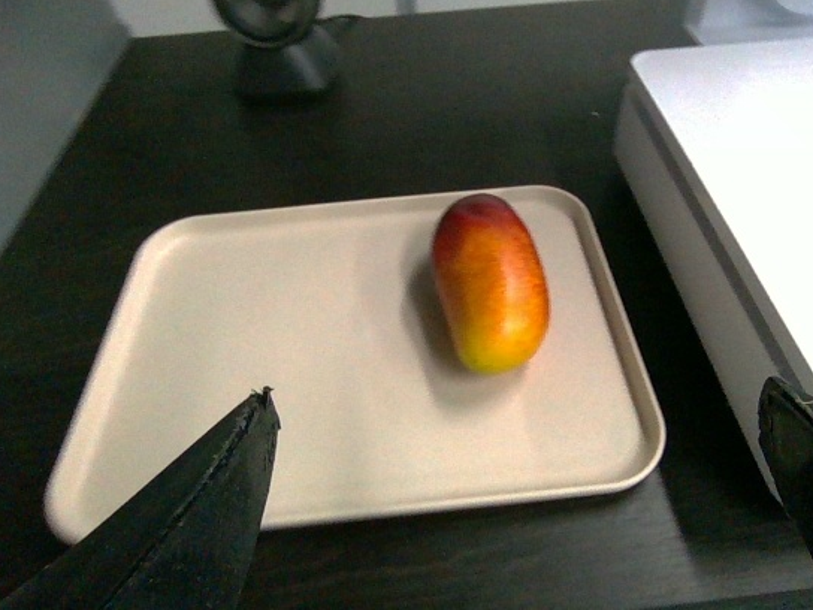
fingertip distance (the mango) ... 21.2 centimetres
